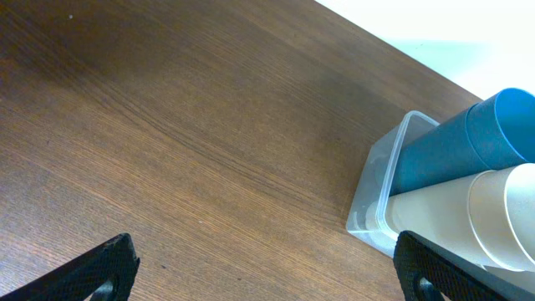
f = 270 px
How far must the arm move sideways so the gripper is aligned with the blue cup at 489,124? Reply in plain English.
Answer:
Taken left-right from the claw, the blue cup at 489,124 is located 214 mm to the right.
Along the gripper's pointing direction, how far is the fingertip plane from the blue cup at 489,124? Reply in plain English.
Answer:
In the pointing direction, the distance still to close between the jaws and the blue cup at 489,124 is 174 mm.
